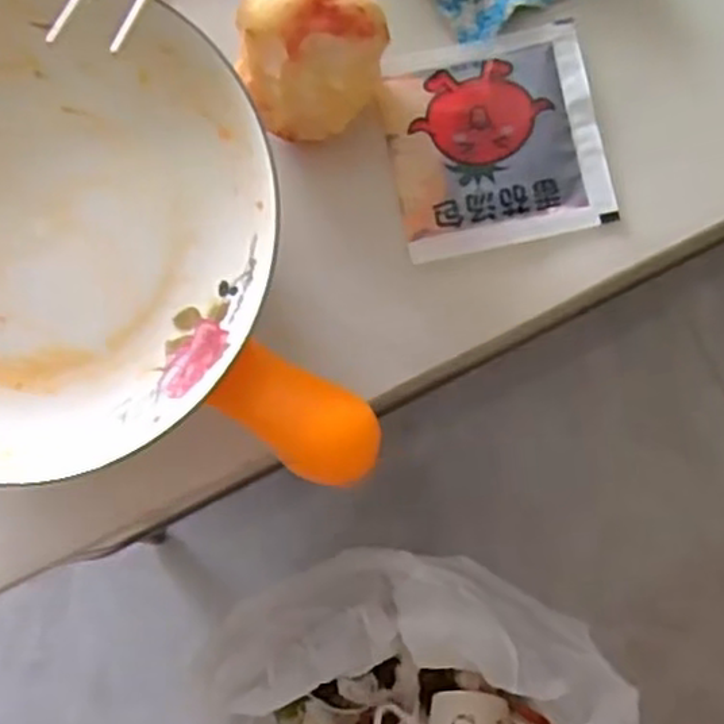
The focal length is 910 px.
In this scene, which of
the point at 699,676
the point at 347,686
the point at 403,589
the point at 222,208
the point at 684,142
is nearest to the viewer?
the point at 222,208

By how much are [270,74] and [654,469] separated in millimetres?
597

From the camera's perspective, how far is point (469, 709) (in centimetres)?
60.3

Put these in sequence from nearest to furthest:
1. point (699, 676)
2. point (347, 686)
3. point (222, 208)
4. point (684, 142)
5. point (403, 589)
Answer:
point (222, 208), point (684, 142), point (403, 589), point (347, 686), point (699, 676)

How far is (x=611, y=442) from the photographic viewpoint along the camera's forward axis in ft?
2.703

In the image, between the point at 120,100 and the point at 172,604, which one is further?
the point at 172,604

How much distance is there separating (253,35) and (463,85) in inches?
3.72

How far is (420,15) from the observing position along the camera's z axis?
1.289 ft

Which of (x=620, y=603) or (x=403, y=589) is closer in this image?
(x=403, y=589)

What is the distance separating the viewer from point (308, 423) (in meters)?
0.321

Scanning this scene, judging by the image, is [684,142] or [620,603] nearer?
[684,142]

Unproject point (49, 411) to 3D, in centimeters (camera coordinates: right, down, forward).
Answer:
(-10.9, 1.7, 31.9)

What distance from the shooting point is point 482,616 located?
0.514m

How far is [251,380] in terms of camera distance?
1.047ft

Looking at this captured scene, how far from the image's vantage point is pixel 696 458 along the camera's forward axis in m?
0.812

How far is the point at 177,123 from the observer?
0.330 meters

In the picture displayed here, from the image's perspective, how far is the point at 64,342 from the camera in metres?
0.331

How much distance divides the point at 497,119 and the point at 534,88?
2.1 centimetres

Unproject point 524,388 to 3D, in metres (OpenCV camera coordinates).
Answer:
(0.151, 0.024, 0.835)

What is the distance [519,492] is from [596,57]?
507 millimetres

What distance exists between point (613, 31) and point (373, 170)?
0.123 meters

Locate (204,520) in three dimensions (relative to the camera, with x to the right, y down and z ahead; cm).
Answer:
(-14.0, 14.2, 81.1)

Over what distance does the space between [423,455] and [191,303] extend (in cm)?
52.3
